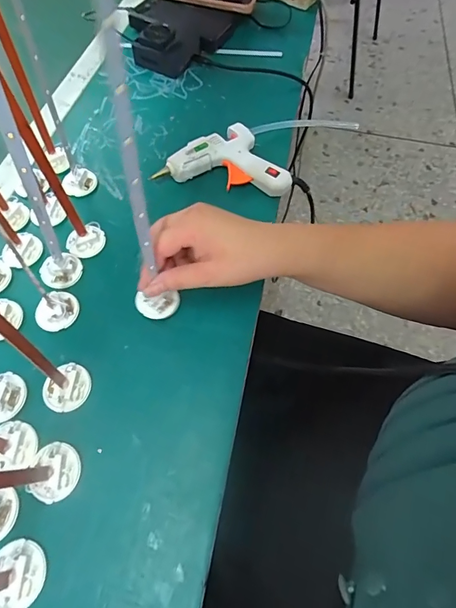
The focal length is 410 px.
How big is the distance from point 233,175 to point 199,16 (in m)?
0.324

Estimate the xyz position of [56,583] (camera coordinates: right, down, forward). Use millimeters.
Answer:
(-117, 186, 300)

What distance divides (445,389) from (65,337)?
29.9 cm

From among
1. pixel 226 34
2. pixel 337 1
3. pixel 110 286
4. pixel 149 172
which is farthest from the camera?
pixel 337 1

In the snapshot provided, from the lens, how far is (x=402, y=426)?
248 mm

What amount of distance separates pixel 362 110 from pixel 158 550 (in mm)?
1701

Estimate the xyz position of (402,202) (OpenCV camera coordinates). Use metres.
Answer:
(0.586, -0.346, 1.356)

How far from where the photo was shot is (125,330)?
377 millimetres

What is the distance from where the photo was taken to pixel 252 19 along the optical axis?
584mm

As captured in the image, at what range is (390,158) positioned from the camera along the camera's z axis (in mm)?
1442

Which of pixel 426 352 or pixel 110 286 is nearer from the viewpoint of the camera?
pixel 110 286

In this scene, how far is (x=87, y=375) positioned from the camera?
355 millimetres

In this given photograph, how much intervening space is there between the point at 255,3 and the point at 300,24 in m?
0.084

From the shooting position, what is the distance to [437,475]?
0.700 feet

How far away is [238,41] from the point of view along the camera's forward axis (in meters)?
0.571

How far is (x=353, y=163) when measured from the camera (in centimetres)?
144.3

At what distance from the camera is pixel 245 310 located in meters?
0.376

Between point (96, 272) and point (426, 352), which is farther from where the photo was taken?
point (426, 352)

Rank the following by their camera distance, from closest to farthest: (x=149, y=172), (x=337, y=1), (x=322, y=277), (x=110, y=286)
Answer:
1. (x=322, y=277)
2. (x=110, y=286)
3. (x=149, y=172)
4. (x=337, y=1)

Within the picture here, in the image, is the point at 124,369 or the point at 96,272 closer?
the point at 124,369

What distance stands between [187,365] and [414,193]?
4.223 feet

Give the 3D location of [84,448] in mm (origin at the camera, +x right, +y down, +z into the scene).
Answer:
(-114, 111, 335)

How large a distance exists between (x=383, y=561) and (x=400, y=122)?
1.687 m
